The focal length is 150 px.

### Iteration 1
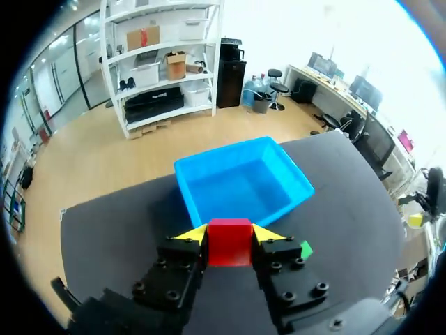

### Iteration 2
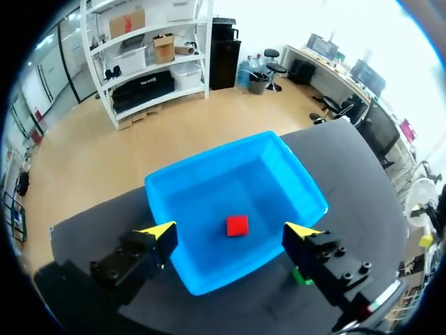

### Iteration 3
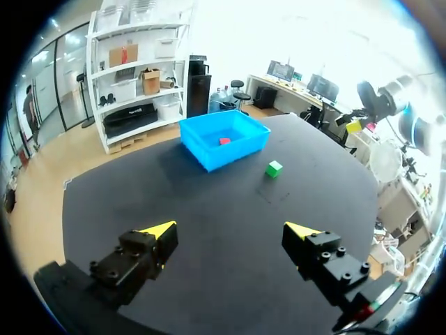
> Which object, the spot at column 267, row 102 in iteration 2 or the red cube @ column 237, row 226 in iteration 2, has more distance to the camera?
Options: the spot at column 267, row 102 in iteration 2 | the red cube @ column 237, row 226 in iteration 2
the spot at column 267, row 102 in iteration 2
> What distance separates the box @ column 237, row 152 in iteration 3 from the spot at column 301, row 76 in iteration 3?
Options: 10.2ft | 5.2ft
10.2ft
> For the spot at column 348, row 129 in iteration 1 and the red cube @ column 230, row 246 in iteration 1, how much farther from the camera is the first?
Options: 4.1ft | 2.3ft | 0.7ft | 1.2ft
4.1ft
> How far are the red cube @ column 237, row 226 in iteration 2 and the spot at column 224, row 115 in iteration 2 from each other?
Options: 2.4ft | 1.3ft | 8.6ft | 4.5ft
4.5ft
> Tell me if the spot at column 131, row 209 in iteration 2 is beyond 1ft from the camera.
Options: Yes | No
No
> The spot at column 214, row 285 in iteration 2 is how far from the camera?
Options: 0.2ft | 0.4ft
0.4ft
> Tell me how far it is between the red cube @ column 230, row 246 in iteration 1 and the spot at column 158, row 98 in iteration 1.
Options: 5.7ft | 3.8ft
5.7ft
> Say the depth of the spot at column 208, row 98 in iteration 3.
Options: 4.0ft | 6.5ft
6.5ft
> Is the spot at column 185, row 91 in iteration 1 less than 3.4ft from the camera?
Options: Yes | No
No
